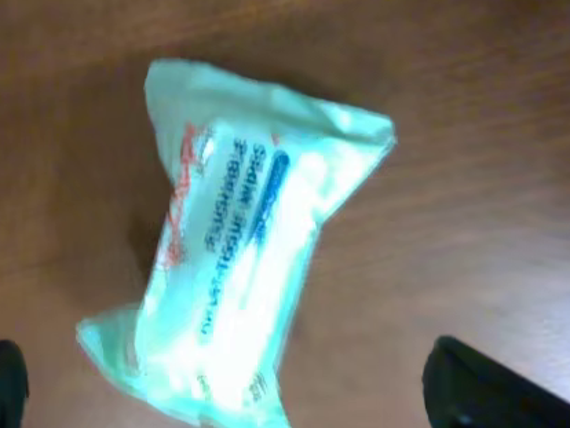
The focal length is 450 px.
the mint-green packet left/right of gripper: Left
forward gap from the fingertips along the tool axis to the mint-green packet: 3.4 centimetres
